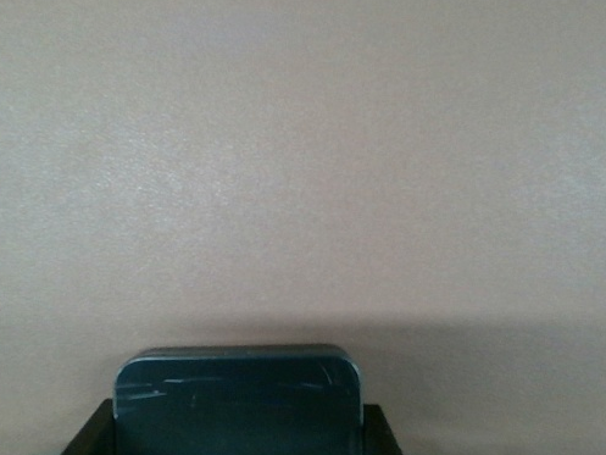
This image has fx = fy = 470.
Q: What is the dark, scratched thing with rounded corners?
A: It is probably part of the gripper, though only its smooth, dark end can be seen.
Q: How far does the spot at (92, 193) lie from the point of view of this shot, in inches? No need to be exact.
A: 6 inches
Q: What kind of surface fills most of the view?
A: A plain, slightly shiny beige-grey surface
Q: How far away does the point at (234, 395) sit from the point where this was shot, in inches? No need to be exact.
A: 5 inches
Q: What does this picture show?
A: A close view of a bare beige-grey surface, with a dark, rounded part, probably the gripper's, reaching in from the bottom edge.
